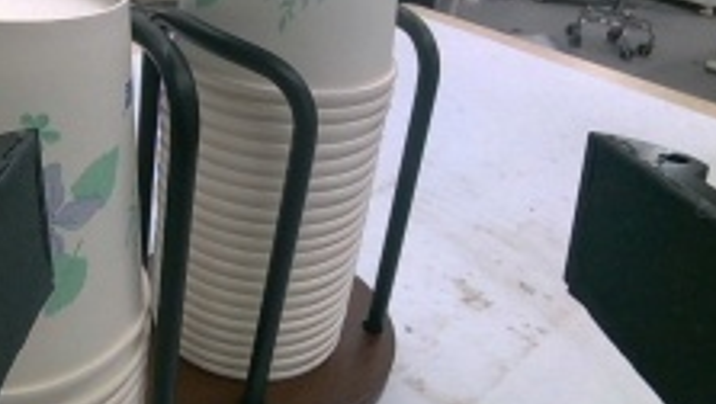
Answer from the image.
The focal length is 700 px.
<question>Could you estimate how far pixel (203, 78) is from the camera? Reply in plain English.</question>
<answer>Measured from the camera, pixel (203, 78) is 7.4 in away.</answer>
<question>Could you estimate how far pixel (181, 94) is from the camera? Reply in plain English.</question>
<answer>Measured from the camera, pixel (181, 94) is 5.8 in away.</answer>
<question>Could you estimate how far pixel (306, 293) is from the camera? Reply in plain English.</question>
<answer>Measured from the camera, pixel (306, 293) is 8.9 in away.</answer>
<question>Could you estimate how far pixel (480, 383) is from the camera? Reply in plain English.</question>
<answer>Measured from the camera, pixel (480, 383) is 11.0 in away.</answer>
